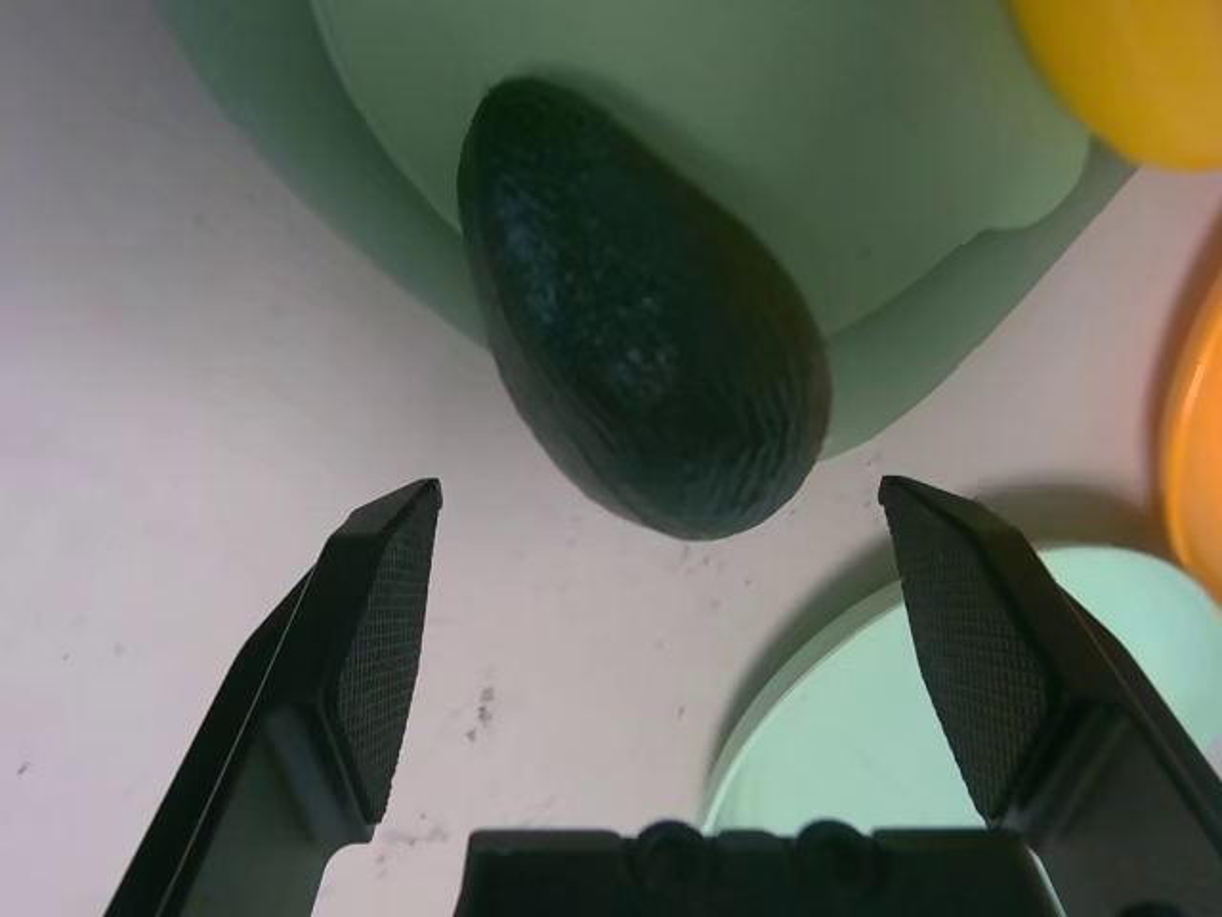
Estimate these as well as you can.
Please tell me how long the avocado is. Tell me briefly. The true length of the avocado, not its pixel size, is 96 millimetres.
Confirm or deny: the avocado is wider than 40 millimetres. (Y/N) Y
